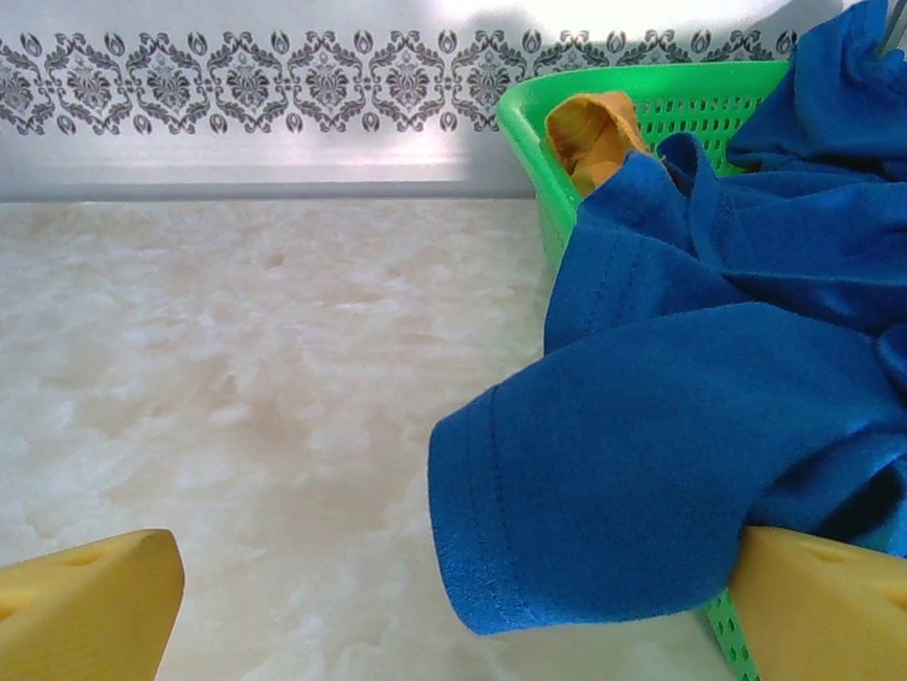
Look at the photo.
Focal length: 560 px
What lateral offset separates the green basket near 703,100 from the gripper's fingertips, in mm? right: 153 millimeters
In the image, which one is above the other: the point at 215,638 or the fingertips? the fingertips
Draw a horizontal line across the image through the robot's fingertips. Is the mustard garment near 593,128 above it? yes
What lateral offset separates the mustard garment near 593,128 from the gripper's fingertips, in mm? right: 58 millimeters
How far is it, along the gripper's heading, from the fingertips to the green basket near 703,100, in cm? 30.0 centimeters
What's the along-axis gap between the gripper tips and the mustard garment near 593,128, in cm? 17.9 centimeters
